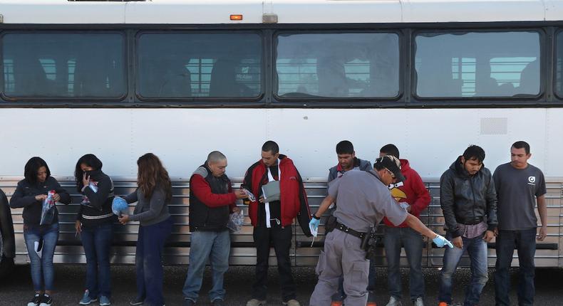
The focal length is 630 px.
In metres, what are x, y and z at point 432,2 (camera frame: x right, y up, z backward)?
(1.76, 1.75, -7.25)

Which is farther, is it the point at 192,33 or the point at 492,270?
the point at 492,270

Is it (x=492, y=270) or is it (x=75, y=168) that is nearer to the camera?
(x=75, y=168)

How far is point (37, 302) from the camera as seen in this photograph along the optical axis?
23.1 ft

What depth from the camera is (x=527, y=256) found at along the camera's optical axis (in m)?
6.70

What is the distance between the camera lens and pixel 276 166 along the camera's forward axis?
7062 mm

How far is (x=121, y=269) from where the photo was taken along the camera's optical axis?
29.8 ft

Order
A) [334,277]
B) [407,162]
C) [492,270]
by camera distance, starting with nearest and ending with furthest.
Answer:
1. [334,277]
2. [407,162]
3. [492,270]

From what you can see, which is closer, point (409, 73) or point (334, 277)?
point (334, 277)

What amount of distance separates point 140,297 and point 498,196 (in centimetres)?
416

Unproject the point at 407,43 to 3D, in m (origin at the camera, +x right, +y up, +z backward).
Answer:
(1.46, 1.27, -7.22)

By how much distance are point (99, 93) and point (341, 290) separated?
11.8ft

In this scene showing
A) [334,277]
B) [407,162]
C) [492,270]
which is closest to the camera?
[334,277]

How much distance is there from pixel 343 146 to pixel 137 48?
2.69m

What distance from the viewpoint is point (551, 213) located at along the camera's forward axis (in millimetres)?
7211

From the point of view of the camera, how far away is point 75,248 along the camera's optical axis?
24.7ft

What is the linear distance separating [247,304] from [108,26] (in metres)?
3.60

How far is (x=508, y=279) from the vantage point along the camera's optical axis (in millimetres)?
6762

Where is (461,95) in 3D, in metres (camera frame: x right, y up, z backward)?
(2.07, 0.67, -7.21)

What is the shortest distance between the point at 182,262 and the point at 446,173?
3234mm

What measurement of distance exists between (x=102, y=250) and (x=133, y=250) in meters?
0.54

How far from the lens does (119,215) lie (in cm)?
690

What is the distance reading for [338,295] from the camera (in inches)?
272
